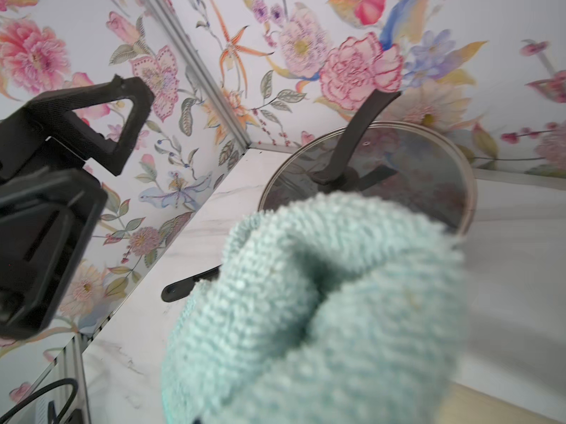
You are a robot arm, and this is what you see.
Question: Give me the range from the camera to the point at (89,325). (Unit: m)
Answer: Around 0.617 metres.

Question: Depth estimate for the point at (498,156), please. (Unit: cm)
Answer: That's 41.2 centimetres.

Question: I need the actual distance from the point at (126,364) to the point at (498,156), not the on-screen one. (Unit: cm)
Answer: About 77.2 centimetres, straight-line.

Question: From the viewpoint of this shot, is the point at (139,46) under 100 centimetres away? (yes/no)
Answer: Yes.

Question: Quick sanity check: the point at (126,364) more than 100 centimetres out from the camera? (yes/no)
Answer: No.

